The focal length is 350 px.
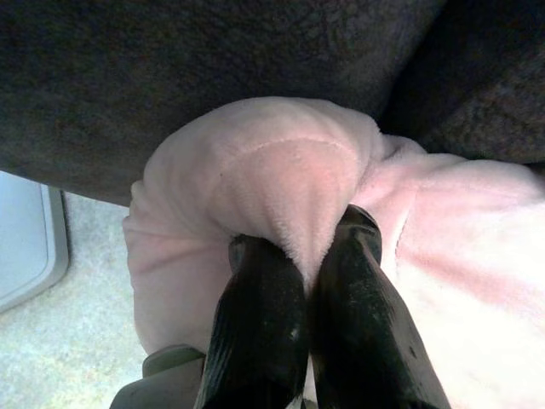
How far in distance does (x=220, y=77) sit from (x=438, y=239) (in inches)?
3.25

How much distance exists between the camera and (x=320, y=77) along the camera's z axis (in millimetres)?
103

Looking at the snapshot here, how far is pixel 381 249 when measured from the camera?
76 mm

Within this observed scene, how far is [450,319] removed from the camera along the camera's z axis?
0.103m

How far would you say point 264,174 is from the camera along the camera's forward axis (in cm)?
6.7

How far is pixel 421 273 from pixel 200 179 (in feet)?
0.243

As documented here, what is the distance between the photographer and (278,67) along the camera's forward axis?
95mm

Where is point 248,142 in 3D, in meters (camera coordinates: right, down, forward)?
(-0.006, -0.012, 0.071)

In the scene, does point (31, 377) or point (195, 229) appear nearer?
point (195, 229)

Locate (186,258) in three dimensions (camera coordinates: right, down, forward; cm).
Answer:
(-2.9, 1.9, 11.4)

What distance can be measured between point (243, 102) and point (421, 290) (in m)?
0.076

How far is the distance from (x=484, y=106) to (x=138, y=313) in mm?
145

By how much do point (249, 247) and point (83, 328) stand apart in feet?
1.229

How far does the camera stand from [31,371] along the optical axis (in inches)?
13.77

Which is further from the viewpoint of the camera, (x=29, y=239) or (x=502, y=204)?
(x=29, y=239)

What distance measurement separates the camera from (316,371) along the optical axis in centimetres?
6.5

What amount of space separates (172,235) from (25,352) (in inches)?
14.21

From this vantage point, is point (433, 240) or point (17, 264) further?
point (17, 264)

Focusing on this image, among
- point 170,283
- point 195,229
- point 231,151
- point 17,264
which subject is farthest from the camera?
point 17,264

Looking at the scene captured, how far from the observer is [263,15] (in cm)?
8.2

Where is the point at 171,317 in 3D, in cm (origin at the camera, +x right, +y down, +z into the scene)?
(-3.8, 4.2, 12.5)

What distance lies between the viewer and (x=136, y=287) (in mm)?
132

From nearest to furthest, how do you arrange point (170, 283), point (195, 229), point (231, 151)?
1. point (231, 151)
2. point (195, 229)
3. point (170, 283)
